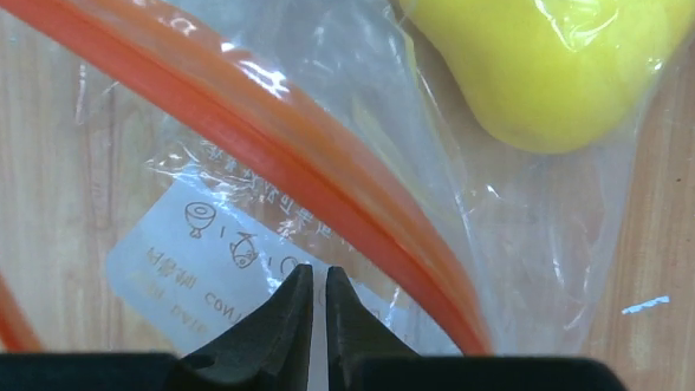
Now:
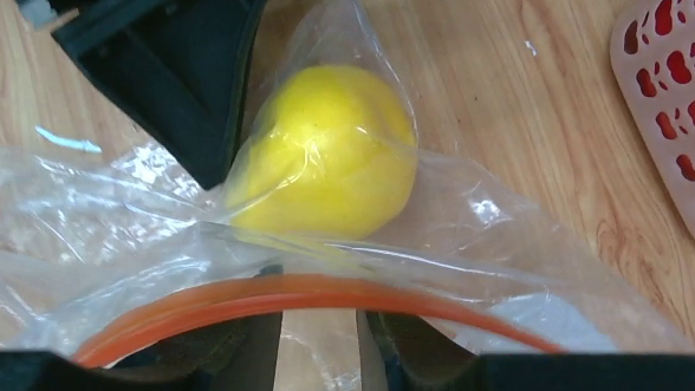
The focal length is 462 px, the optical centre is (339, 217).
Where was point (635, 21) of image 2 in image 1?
out of view
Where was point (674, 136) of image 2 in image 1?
out of view
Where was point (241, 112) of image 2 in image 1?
moved
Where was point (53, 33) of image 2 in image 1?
out of view
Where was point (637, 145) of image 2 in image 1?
out of view
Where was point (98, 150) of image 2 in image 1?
out of view
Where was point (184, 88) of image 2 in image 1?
out of view
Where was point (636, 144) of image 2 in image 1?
out of view
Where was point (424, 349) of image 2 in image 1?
on the gripper
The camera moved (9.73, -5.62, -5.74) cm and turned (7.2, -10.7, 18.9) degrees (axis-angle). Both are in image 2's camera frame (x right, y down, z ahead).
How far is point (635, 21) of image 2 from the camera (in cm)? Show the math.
Same point in image 1: out of view, so can't triangulate
Estimated depth ≈ 21.2 cm
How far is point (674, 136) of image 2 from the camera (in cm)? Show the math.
Same point in image 1: out of view, so can't triangulate
Estimated depth ≈ 21.0 cm
